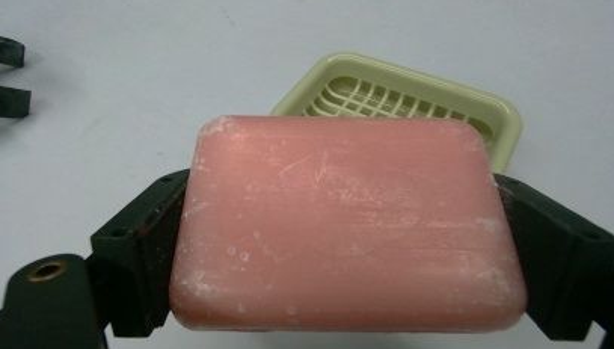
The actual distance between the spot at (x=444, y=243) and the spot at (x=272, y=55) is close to 9 in.
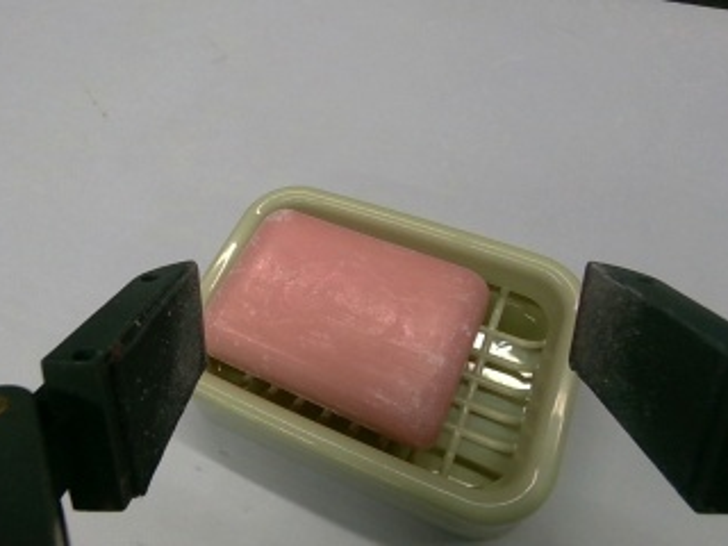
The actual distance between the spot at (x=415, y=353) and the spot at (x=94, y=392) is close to 3 in.
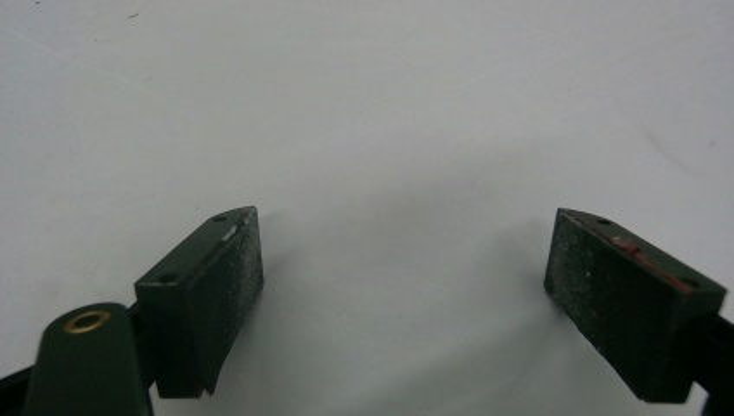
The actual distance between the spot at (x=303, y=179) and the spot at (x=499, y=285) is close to 3 in.
